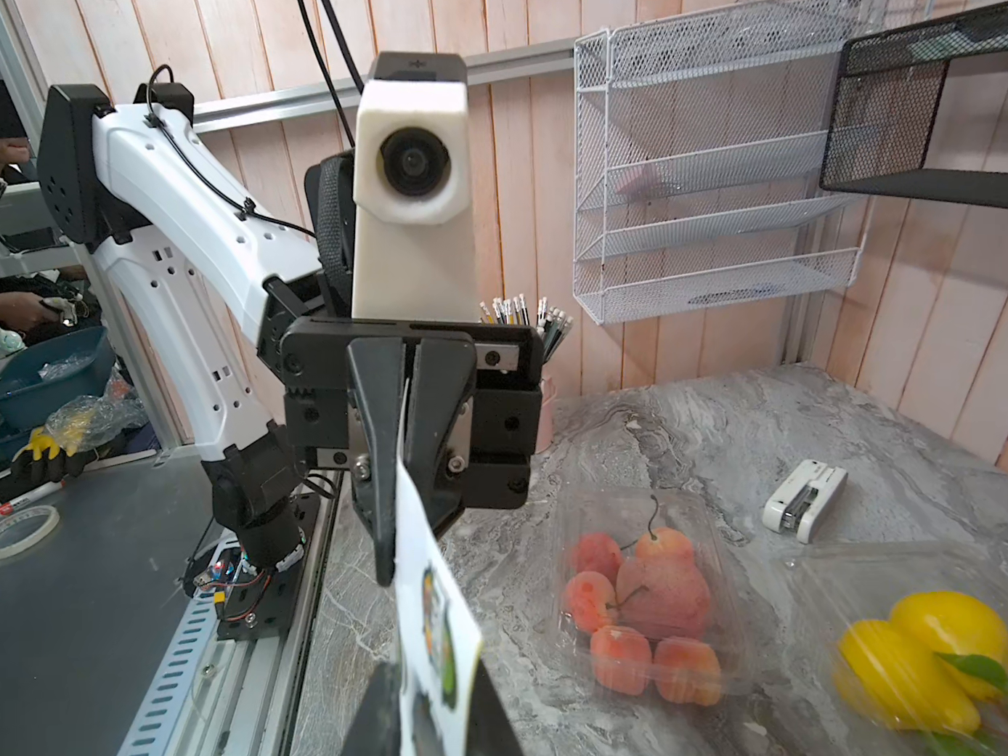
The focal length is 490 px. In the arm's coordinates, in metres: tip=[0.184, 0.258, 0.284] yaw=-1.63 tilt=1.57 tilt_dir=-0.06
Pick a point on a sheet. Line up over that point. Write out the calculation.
Sheet: at (436, 622)
Where the gripper would land: (435, 687)
Error right in the picture ≈ 0.005 m
Error up in the picture ≈ -0.012 m (measured in the arm's xy plane; from this camera angle, the point appears above the landing spot)
Picture right, in the arm's axes = (cos(yaw), sin(yaw)) = (cos(-1.63), sin(-1.63)) = (-0.059, -0.998)
Picture up, in the arm's axes = (-sin(yaw), cos(yaw)) = (0.998, -0.059)
Move = error right × picture right + error up × picture up = 0.005 × (-0.059, -0.998) + (-0.012) × (0.998, -0.059) = (-0.012, -0.004) m
Target = tip + move = (0.184, 0.258) + (-0.012, -0.004) = (0.172, 0.254) m
Length of the move = √((-0.012)² + (-0.004)²) = 0.013 m
Lined up to begin with (within 0.02 m)? 0.013 < 0.02, so yes
